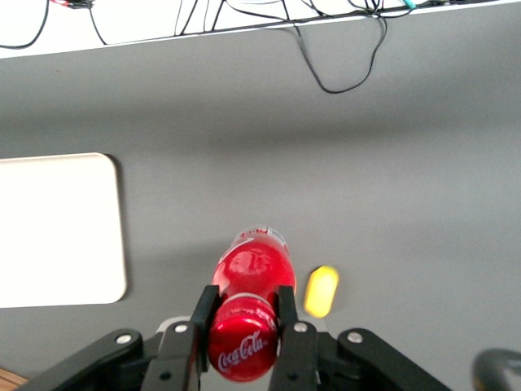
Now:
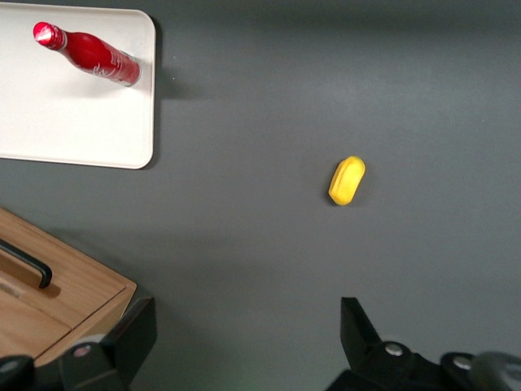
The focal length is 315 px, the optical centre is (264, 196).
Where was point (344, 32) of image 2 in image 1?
[297, 147]
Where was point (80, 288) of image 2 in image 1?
out of view
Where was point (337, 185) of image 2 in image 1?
[313, 299]
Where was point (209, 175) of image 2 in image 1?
[186, 299]
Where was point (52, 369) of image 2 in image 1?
on the gripper
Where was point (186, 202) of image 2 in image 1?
hidden
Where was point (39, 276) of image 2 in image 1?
out of view
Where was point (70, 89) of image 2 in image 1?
[38, 233]
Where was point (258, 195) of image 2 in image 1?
hidden
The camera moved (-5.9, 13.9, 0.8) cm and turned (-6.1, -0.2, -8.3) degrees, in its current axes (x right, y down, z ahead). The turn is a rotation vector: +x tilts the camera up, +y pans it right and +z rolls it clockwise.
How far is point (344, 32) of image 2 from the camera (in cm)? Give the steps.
Same point in image 1: (297, 147)
Lens distortion: small
Corrected for the turn = (297, 147) rotated by (6.1, 0.2, 8.3) degrees = (308, 118)
Parallax in y = 118 − 32 = 86 px
Pixels from centre = 118 − 196 = -78 px
Depth = (focal length × move down − pixels from centre × move ahead) / parallax = (315 × 13.9 − (-78) × 0.8) / 86 = (4378.5 − (-62.4)) / 86 = 4440.9 / 86 = 51.6 cm
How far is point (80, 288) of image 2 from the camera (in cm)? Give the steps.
Same point in image 1: out of view, so can't triangulate
Depth ≈ 50.6 cm
